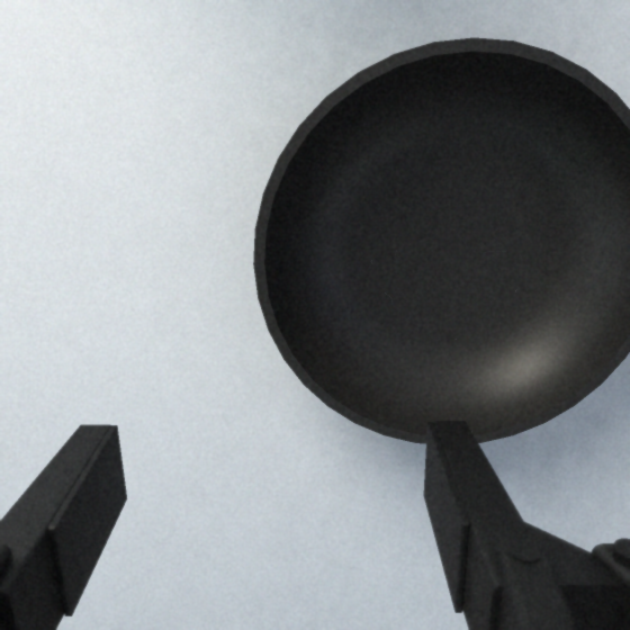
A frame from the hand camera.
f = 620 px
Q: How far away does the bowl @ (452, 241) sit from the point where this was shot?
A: I'd estimate 18.8cm.
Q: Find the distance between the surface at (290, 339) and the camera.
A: About 17.8cm from the camera.
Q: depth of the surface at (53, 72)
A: Somewhere near 17.9cm.
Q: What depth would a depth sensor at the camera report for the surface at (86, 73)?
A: Somewhere near 17.9cm.
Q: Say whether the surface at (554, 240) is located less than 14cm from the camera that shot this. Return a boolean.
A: false
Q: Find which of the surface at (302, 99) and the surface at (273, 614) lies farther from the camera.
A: The surface at (273, 614) is the more distant one.
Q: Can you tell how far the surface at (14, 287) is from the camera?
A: Maybe 20.0cm.
